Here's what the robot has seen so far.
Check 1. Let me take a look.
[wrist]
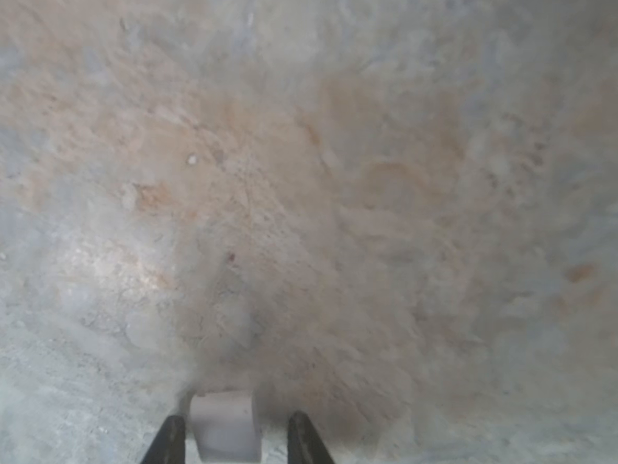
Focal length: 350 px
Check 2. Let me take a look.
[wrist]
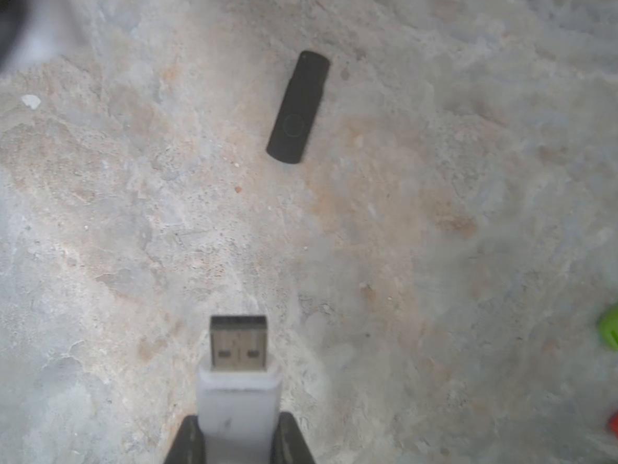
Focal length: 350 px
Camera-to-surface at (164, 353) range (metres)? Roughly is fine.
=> 0.18 meters
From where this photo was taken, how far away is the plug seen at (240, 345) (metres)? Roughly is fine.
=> 0.08 meters
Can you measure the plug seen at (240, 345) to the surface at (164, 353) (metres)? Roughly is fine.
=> 0.12 meters
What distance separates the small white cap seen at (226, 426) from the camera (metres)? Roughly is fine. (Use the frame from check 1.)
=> 0.09 meters
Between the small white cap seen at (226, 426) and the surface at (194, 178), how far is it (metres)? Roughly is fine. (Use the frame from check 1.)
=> 0.06 meters
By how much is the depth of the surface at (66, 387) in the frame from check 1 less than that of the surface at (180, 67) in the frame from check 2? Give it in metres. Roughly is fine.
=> 0.09 meters
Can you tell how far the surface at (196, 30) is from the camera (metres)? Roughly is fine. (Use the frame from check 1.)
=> 0.06 meters
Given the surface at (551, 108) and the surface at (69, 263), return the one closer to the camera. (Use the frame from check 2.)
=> the surface at (69, 263)
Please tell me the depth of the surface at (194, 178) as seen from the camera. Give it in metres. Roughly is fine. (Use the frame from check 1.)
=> 0.07 meters
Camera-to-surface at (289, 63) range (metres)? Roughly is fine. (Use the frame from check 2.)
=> 0.19 meters
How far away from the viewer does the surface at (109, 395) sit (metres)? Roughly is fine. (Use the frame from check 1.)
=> 0.09 meters
